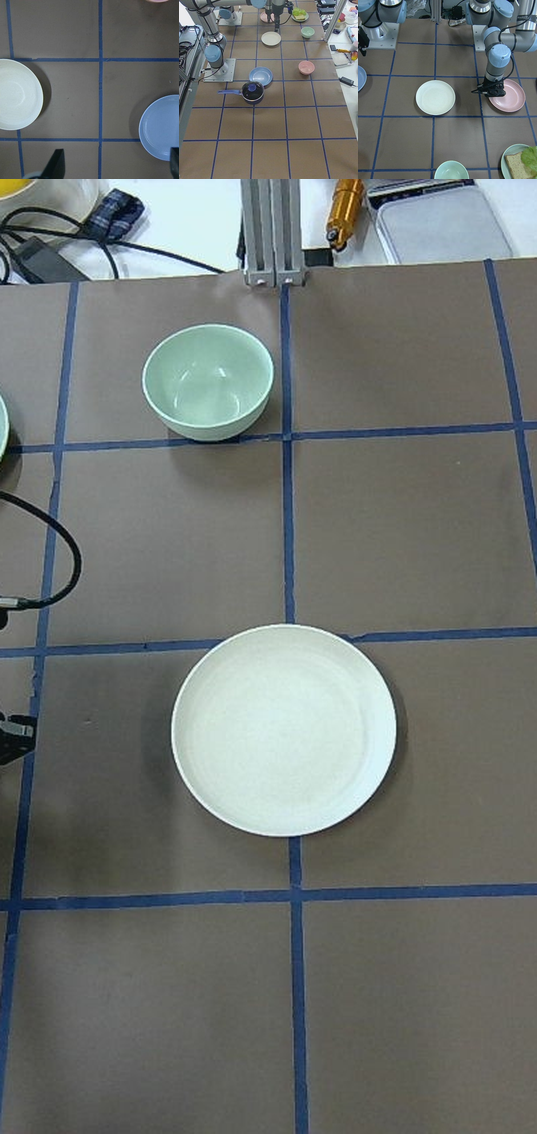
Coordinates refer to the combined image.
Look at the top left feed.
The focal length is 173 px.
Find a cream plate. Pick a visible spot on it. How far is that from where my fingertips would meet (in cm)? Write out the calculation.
Where the fingertips would meet: at (116, 151), depth ≈ 16.0 cm
Cream plate: at (11, 94), depth ≈ 49.7 cm
Ahead = object depth - fingertip depth = 49.7 - 16.0 = 33.7 cm
Right of the fingertips ≈ -27.6 cm
Down from the fingertips ≈ -4.3 cm
Straight-line distance = sqrt(ahead^2 + right^2 + down^2) = sqrt(33.7^2 + (-27.6)^2 + (-4.3)^2) = 43.8 cm
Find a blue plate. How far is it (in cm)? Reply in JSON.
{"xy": [173, 127], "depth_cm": 51.2}
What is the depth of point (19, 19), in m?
0.463
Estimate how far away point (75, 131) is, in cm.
52.3
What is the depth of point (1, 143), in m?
0.533
